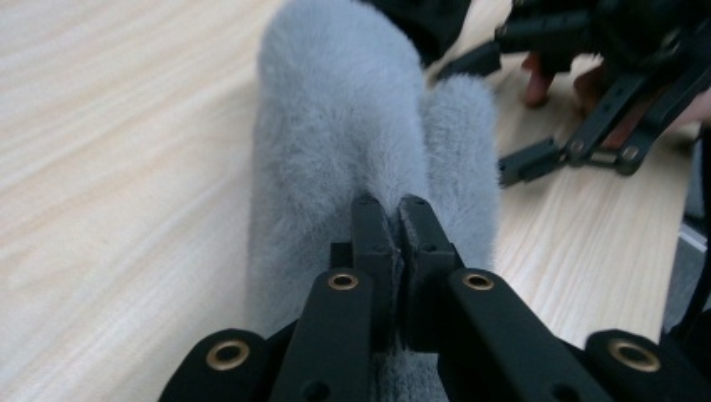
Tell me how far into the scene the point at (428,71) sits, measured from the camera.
It's roughly 10.4 in from the lens.

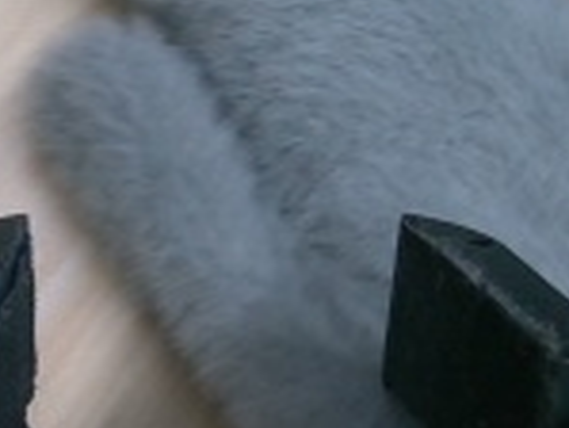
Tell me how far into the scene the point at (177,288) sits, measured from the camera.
It's roughly 5.1 in from the lens.

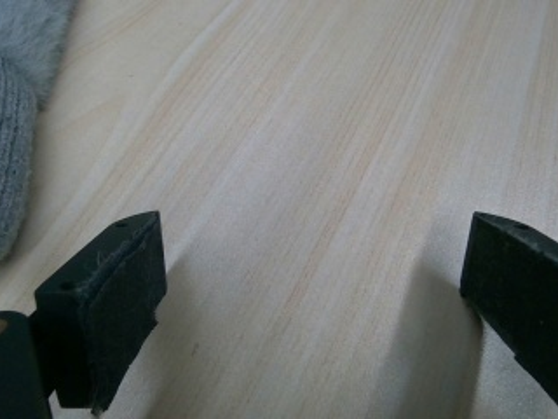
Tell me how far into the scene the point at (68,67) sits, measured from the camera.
It's roughly 5.7 in from the lens.

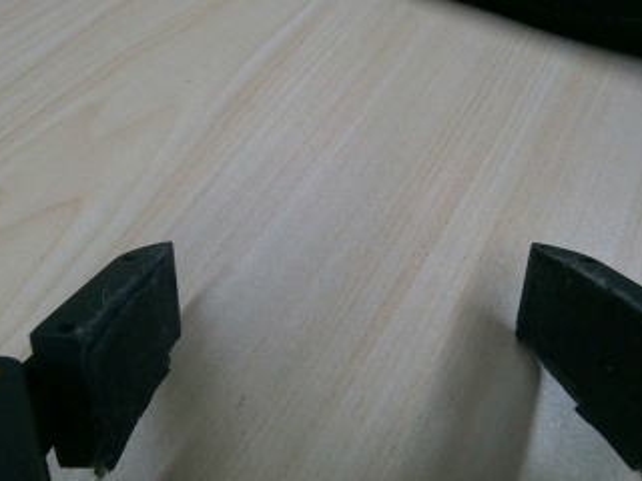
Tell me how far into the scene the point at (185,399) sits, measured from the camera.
It's roughly 3.8 in from the lens.

